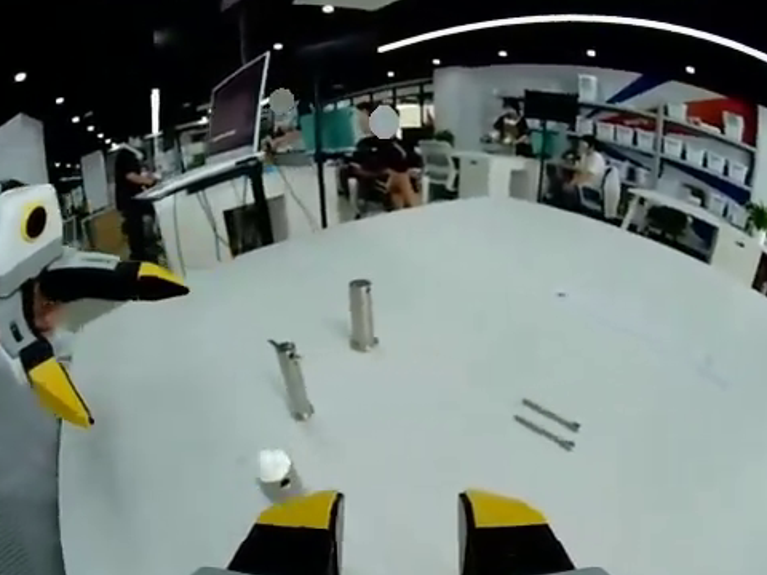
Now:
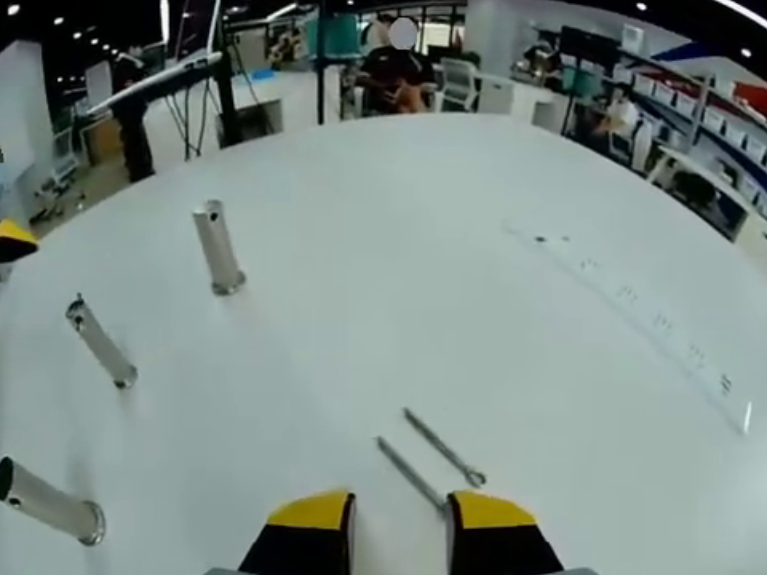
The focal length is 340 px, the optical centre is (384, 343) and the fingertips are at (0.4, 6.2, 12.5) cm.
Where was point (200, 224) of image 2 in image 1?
[354, 295]
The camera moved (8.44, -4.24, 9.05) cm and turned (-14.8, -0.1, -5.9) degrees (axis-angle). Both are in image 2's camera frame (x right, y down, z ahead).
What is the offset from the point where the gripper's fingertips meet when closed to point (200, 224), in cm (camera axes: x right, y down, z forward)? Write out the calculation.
Match in image 1: (354, 295)
Lens distortion: too large to triangulate
Estimated depth ≈ 17.7 cm
Right of the camera ≈ -11.3 cm
Down from the camera ≈ -7.3 cm
From the fingertips = (right, down, depth) - fingertips = (-11.3, -7.3, 17.7) - (0.4, 6.2, 12.5) = (-11.7, -13.5, 5.2) cm
Would the fingertips close on that exact spot? no
